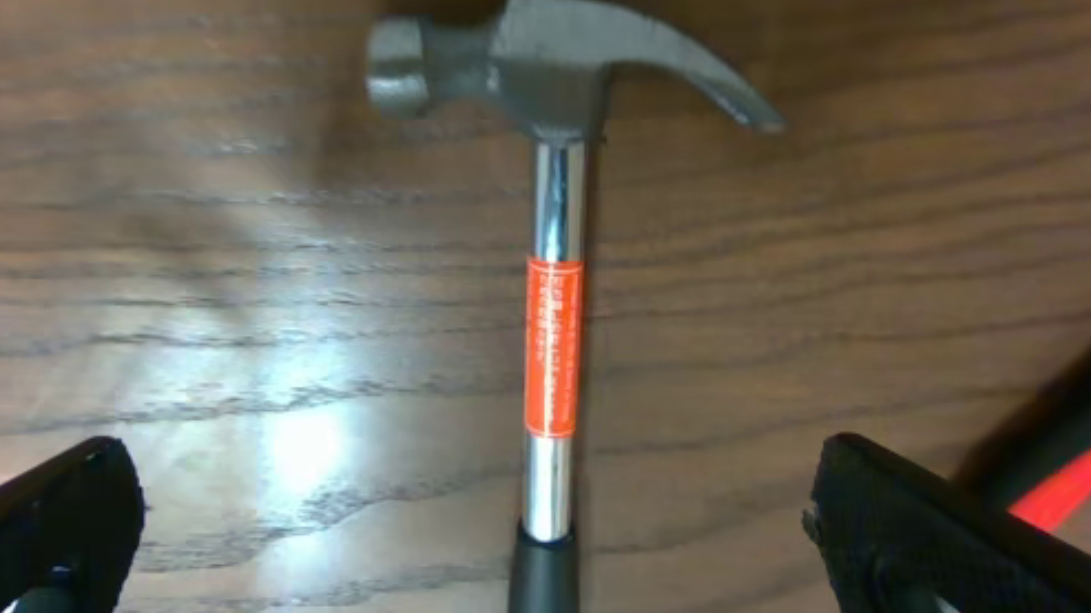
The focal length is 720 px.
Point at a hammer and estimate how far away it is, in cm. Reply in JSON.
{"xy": [530, 60], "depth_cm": 11.3}
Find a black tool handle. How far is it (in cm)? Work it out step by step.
Position in the image: (545, 563)
Endpoints: (512, 579), (576, 579)
Span in pixels = 576 - 512 = 64 px
Physical span ≈ 1.4 cm
Depth = focal length * physical span / span in pixels = 720 * 1.4 / 64 = 15.7 cm
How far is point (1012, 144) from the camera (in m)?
0.129
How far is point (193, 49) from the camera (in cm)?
12.6
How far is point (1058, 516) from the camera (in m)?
0.140
